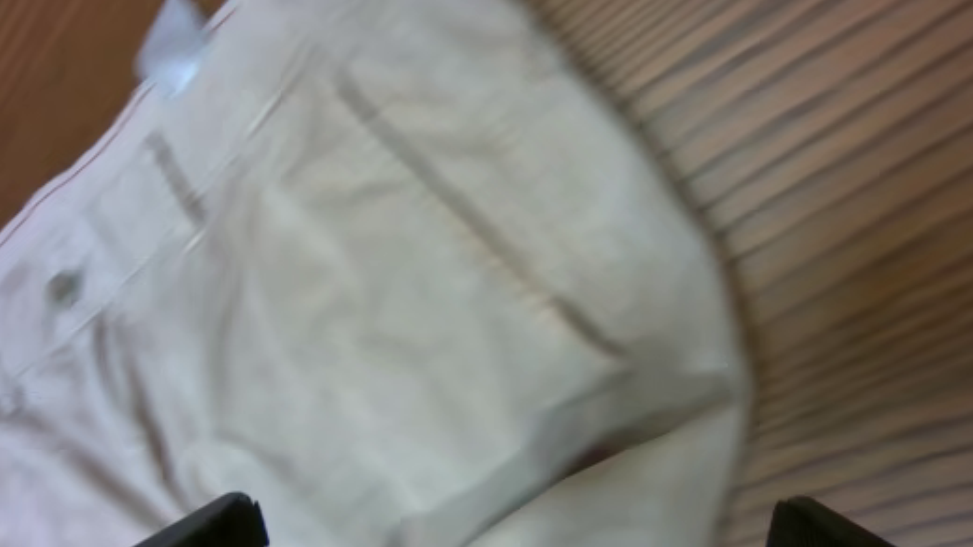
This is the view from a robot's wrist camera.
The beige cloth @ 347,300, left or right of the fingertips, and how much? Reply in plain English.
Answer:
Seen from the wrist camera, the beige cloth @ 347,300 is offset from the fingertips by 0.069 m left.
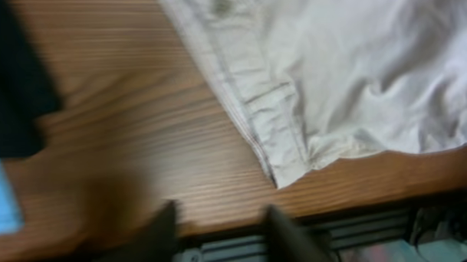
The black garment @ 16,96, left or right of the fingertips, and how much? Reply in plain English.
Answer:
Seen from the wrist camera, the black garment @ 16,96 is offset from the fingertips by 0.174 m left.
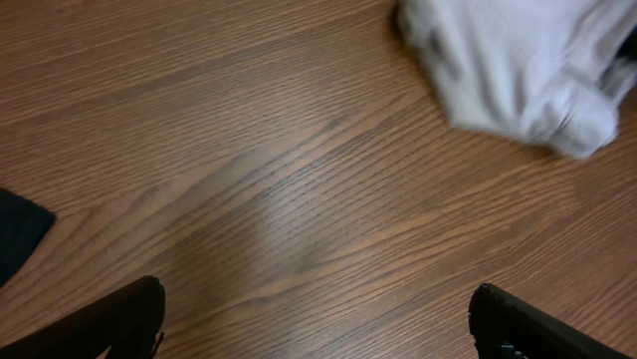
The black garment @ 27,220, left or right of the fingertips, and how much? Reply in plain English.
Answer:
Seen from the wrist camera, the black garment @ 27,220 is offset from the fingertips by 0.237 m left.
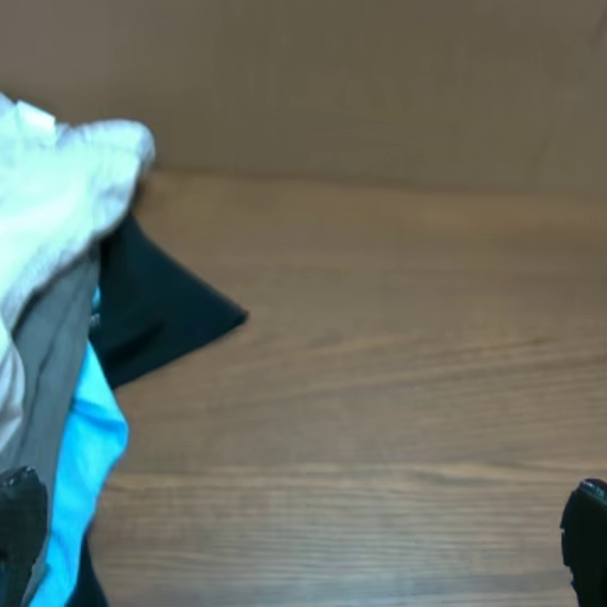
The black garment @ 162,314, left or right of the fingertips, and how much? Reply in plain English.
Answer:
Seen from the wrist camera, the black garment @ 162,314 is offset from the fingertips by 0.114 m left.
